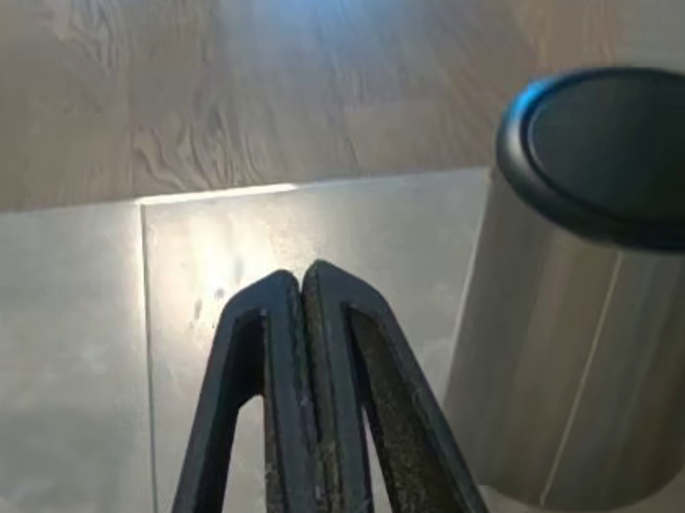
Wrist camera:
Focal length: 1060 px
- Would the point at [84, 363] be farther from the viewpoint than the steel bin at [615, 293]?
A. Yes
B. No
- A
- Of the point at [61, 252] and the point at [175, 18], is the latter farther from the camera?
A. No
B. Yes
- B
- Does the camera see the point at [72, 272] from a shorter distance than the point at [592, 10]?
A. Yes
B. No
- A
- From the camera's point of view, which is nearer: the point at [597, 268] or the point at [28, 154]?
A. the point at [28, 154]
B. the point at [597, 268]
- B
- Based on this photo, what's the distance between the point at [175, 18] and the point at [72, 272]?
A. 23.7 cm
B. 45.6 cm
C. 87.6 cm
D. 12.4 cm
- B
